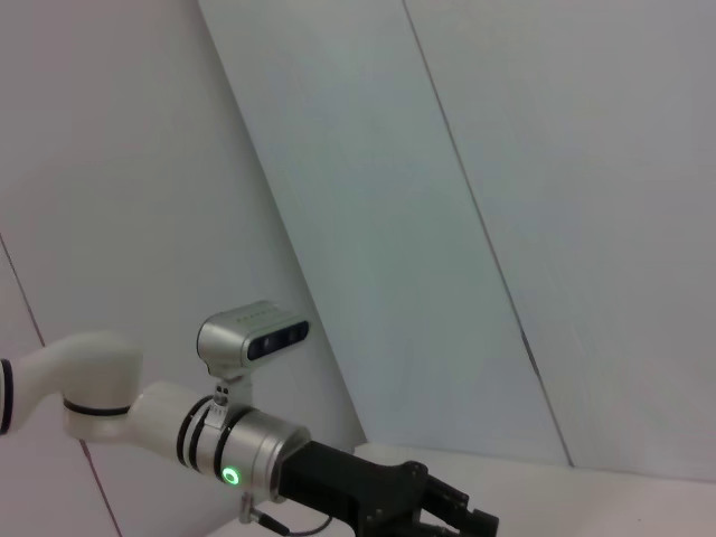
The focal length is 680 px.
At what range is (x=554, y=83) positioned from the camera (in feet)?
1.965

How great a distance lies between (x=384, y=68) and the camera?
0.760m

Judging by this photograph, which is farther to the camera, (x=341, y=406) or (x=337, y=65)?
(x=341, y=406)

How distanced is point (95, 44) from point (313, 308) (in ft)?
1.664

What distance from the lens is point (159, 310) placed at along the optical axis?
1.004 m

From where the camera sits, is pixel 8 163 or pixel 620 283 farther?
pixel 8 163

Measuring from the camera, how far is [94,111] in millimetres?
978

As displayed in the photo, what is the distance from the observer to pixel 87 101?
0.975 metres

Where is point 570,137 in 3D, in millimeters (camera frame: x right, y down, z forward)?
(180, -118, 601)

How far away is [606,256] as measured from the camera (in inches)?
23.89

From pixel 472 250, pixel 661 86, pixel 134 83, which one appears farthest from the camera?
pixel 134 83

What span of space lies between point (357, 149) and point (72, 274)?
443 mm

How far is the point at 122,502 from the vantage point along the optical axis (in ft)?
3.102

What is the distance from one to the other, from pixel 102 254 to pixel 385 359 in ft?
1.414

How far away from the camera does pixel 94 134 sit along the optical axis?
97.7 centimetres

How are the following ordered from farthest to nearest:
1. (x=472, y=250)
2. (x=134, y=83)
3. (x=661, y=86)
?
(x=134, y=83), (x=472, y=250), (x=661, y=86)

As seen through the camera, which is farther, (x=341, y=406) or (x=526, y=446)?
(x=341, y=406)

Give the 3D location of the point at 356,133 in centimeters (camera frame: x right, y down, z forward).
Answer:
(-1.1, -16.7, 82.9)

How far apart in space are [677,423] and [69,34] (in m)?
0.913

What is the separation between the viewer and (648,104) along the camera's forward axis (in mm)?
541

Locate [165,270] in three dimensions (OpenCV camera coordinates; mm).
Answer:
(-299, 0, 1012)

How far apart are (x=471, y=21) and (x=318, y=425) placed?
0.682 metres

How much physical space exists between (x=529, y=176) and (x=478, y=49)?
132 mm
